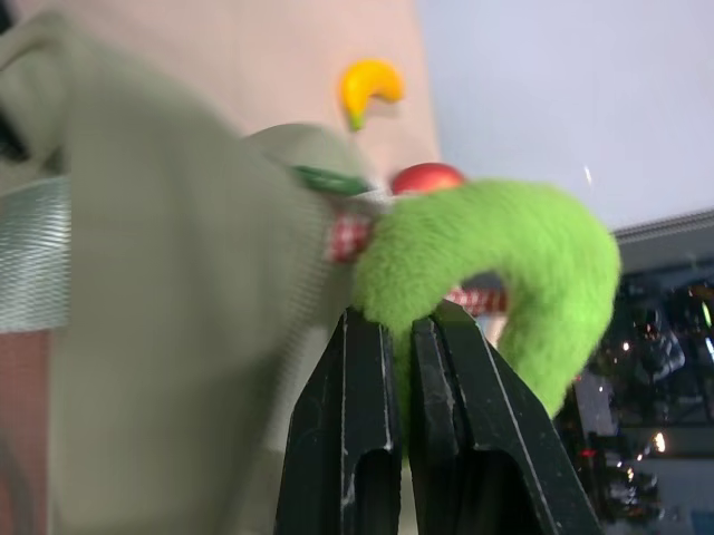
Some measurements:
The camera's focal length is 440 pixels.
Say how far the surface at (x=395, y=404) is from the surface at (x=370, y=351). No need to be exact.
1 centimeter
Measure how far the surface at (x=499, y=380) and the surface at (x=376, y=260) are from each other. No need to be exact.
3 centimeters
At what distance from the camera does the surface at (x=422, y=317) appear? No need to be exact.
8 centimeters
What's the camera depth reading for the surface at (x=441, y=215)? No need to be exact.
8 centimeters
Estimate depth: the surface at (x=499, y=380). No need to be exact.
7 centimeters
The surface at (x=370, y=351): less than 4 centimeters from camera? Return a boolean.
false
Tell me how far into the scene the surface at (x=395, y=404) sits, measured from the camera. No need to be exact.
6 centimeters
